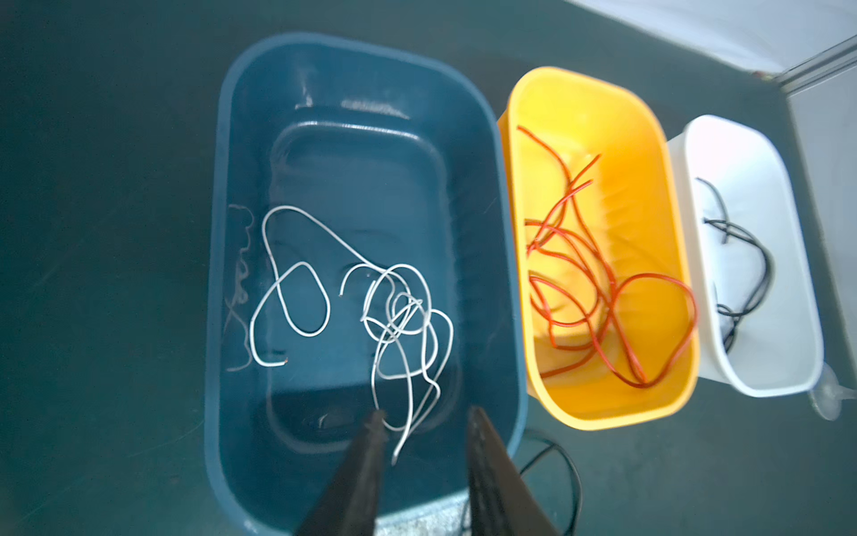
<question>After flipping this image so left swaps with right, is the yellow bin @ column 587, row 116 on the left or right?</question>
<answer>left</answer>
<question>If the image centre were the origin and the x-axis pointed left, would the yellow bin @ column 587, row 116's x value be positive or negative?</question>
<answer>negative</answer>
